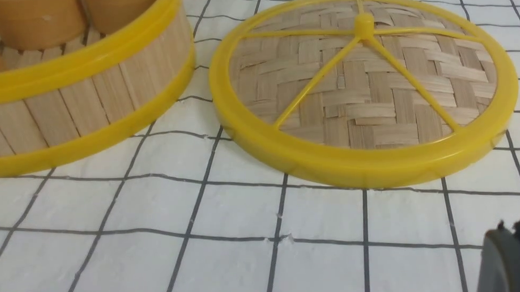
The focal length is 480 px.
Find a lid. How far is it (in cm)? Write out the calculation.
Pixel: (363, 89)
Edge pixels: (210, 82), (517, 100)
Apparent span = √((517 − 210)² + (100 − 82)²) = 308 px
Actual span ≈ 22.2 cm
Distance = focal length × actual span ÷ apparent span = 480 × 22.2 ÷ 308 = 34.6 cm
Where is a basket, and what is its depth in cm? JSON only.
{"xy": [80, 103], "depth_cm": 30.3}
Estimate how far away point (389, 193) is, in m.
0.304
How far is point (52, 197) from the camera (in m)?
0.306
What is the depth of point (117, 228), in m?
0.289
